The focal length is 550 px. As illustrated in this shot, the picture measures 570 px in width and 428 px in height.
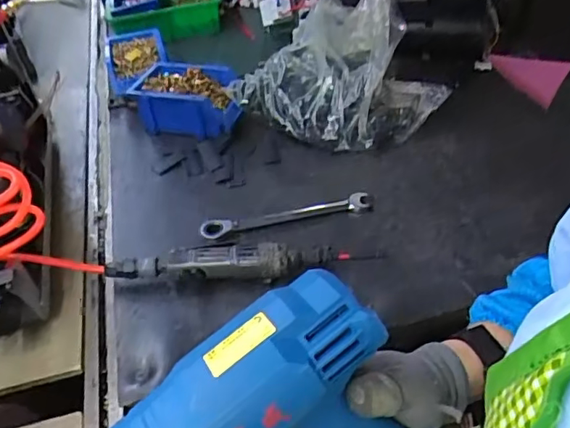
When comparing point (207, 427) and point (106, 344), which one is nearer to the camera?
point (207, 427)

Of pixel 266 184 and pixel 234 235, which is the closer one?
pixel 234 235

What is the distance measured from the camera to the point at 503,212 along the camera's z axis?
713mm

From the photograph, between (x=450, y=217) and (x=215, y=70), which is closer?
(x=450, y=217)

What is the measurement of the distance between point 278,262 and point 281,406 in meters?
0.350

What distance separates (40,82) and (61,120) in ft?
0.568

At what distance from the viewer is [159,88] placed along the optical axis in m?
0.899

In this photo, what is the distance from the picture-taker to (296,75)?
2.857 feet

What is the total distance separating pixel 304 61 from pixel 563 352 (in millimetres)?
686

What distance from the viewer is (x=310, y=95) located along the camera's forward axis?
0.843 meters

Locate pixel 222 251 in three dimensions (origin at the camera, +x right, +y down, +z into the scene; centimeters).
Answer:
(-7.4, 4.4, 65.6)

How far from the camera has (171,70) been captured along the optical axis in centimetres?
94.7

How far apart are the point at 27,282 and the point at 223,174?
1.052ft

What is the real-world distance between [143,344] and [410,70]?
1.975ft

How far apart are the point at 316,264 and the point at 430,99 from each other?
13.97 inches

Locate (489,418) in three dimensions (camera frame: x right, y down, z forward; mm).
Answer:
(123, 124, 333)

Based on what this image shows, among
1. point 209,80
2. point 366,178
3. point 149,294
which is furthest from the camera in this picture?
point 209,80

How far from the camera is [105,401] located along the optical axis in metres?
0.577

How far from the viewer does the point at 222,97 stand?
0.910 metres

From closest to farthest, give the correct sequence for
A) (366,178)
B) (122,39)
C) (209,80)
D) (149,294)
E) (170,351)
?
1. (170,351)
2. (149,294)
3. (366,178)
4. (209,80)
5. (122,39)

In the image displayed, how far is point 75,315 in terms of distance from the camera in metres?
0.660

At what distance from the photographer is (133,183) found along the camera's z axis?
2.763 feet

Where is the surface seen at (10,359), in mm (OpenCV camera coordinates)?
(-309, 164, 620)
